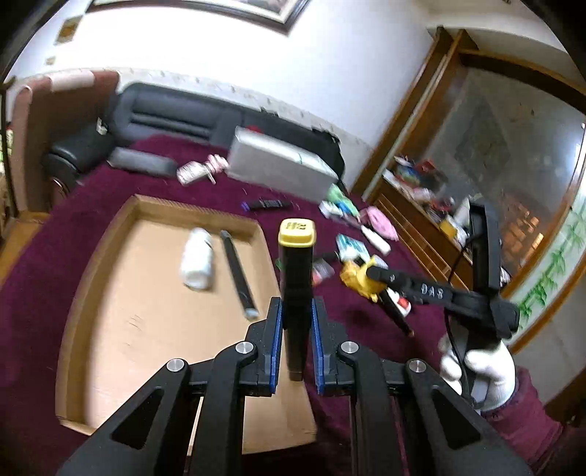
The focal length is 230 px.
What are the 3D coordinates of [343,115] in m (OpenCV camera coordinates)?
(0.416, -1.101, 1.617)

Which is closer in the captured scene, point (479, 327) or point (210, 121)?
point (479, 327)

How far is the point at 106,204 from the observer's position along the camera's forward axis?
0.840 feet

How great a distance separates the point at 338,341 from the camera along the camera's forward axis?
0.08 m

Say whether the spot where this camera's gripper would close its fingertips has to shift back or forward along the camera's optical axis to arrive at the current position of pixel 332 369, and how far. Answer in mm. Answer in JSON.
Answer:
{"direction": "back", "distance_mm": 62}

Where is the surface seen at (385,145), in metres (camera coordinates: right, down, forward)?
(0.743, -0.828, 1.592)

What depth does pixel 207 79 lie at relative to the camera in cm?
119.1

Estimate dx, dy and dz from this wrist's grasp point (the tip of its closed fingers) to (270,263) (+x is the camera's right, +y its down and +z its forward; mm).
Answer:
(-30, -15, 157)

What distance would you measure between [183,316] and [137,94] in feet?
5.15

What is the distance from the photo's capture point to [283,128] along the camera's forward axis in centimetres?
143.2

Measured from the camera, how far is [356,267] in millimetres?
404

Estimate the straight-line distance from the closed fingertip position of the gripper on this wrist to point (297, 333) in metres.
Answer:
0.02

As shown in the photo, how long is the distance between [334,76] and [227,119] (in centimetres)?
92.4

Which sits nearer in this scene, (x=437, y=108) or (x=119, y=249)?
(x=119, y=249)

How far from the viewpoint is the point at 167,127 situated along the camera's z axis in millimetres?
1107

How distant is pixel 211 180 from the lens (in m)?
0.46

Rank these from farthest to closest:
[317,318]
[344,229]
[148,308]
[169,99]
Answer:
[169,99], [344,229], [148,308], [317,318]

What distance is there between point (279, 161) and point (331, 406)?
50.3cm

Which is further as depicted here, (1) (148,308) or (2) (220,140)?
(2) (220,140)

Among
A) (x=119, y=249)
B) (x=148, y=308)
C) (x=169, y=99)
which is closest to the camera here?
(x=148, y=308)

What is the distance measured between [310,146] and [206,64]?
3.373 ft

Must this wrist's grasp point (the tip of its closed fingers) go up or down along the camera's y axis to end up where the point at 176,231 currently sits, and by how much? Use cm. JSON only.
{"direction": "up", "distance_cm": 5.9}

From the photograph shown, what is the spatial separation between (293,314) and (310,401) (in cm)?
15.8

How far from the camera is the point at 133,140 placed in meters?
1.00

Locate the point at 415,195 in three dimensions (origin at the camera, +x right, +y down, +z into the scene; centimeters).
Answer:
(79.3, -33.9, 128.8)

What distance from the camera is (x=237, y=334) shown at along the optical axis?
22.1 cm

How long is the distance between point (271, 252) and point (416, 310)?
0.34 m
